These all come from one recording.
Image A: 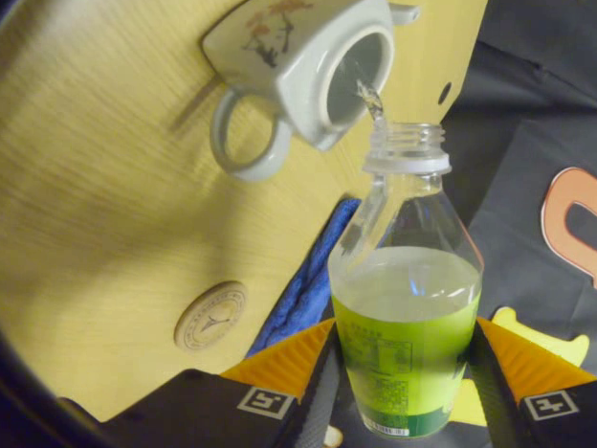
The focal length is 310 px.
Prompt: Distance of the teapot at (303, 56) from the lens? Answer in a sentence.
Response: The distance from the camera to the teapot at (303, 56) comes out to 73 mm.

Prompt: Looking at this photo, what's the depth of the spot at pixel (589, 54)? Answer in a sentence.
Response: The depth of the spot at pixel (589, 54) is 429 mm.

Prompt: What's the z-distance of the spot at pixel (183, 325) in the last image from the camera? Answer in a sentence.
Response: Measured from the camera, the spot at pixel (183, 325) in the last image is 217 mm away.

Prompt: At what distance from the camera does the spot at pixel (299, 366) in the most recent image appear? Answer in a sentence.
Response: Looking through the camera, the spot at pixel (299, 366) in the most recent image is about 106 mm away.

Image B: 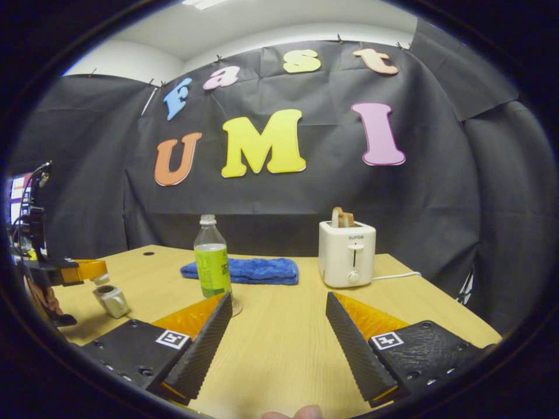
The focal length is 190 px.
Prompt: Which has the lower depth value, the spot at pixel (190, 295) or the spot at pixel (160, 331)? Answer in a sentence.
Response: Between the spot at pixel (190, 295) and the spot at pixel (160, 331), the lens is nearest to the spot at pixel (160, 331).

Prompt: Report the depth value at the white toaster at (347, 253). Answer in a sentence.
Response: The white toaster at (347, 253) sits 386 mm from the camera.

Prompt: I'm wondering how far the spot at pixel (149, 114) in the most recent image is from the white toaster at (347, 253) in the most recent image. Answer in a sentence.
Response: distance from the white toaster at (347, 253) in the most recent image to the spot at pixel (149, 114) in the most recent image is roughly 1683 mm

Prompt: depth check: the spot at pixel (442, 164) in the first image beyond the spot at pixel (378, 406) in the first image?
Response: No.

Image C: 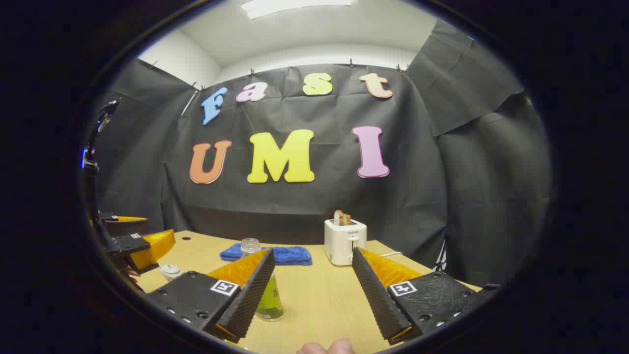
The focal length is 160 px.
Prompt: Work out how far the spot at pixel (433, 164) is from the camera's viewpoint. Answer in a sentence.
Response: In this image, the depth of the spot at pixel (433, 164) is roughly 656 mm.

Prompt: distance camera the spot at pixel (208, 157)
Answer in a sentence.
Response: Looking through the camera, the spot at pixel (208, 157) is about 852 mm away.

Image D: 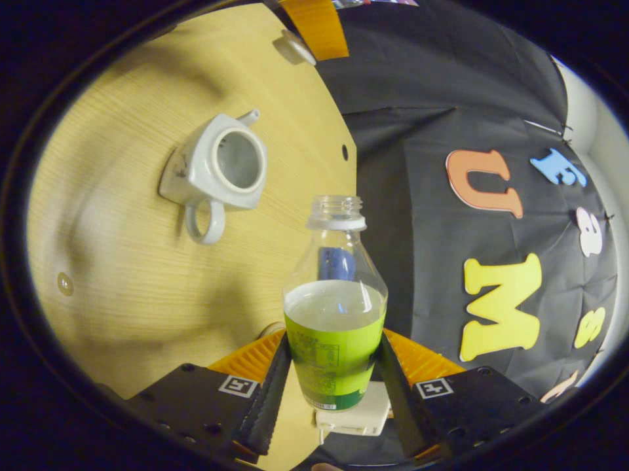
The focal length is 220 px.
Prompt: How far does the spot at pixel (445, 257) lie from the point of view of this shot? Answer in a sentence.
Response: The camera is separated from the spot at pixel (445, 257) by 528 mm.

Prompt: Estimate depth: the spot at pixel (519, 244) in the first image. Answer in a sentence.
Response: Along the camera's viewing axis, the spot at pixel (519, 244) in the first image is 555 mm out.

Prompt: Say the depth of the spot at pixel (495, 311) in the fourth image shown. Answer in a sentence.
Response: The depth of the spot at pixel (495, 311) in the fourth image shown is 402 mm.

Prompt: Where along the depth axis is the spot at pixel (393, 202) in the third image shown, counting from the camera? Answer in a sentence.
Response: Looking through the camera, the spot at pixel (393, 202) in the third image shown is about 691 mm away.

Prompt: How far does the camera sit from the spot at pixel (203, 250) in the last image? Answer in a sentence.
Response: The z-distance from the camera to the spot at pixel (203, 250) in the last image is 183 mm.

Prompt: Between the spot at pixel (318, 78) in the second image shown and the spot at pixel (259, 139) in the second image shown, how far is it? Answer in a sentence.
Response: The vector from the spot at pixel (259, 139) in the second image shown to the spot at pixel (318, 78) in the second image shown has a length of 476 mm.

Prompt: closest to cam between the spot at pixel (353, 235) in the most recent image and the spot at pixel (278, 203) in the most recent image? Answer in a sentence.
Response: Between the spot at pixel (353, 235) in the most recent image and the spot at pixel (278, 203) in the most recent image, the one more in the foreground is the spot at pixel (353, 235) in the most recent image.

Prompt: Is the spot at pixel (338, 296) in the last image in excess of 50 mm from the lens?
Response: Yes.

